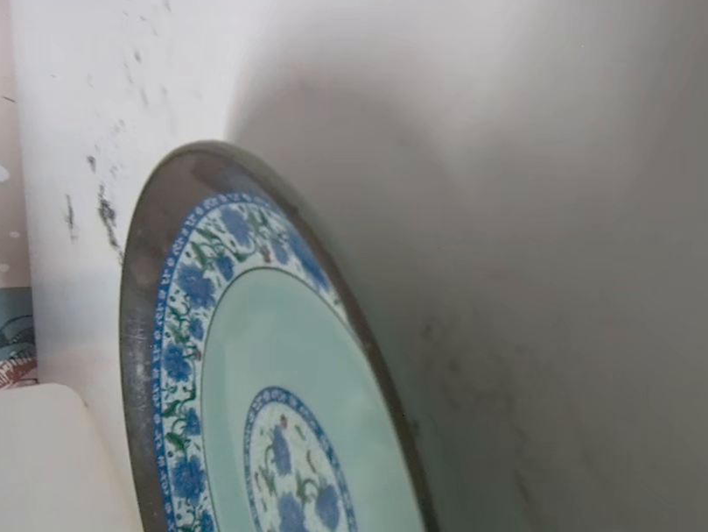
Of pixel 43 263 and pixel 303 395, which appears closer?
pixel 303 395

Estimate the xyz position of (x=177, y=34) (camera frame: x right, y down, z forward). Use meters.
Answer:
(-0.056, -0.072, 0.217)

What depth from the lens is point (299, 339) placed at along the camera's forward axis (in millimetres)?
134

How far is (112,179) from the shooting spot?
31.3cm

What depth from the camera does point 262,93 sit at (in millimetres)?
173

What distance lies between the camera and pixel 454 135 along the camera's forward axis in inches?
4.22

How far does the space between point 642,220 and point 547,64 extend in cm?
2.7

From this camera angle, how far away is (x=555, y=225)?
0.091m

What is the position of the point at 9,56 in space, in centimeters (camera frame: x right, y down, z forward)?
(-24.0, -14.0, 49.4)

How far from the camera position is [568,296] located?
9.1 cm

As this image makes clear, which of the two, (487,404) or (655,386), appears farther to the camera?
(487,404)

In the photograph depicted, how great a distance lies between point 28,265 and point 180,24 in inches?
17.85

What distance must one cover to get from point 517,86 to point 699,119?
0.031 metres

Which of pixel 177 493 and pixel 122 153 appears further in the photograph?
pixel 122 153

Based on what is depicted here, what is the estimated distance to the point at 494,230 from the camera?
10.2 centimetres

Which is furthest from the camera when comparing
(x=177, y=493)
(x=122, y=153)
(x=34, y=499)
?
(x=34, y=499)

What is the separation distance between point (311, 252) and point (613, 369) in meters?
0.059

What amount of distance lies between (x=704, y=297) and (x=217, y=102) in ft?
0.534

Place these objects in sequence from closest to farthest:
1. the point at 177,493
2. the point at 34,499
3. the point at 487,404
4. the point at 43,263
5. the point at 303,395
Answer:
the point at 487,404 → the point at 303,395 → the point at 177,493 → the point at 34,499 → the point at 43,263

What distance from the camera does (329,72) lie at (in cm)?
14.2

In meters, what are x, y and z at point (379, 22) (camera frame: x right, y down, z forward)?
(0.006, -0.045, 0.122)

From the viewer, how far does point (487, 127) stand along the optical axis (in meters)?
0.100

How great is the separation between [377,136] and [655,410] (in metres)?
0.077
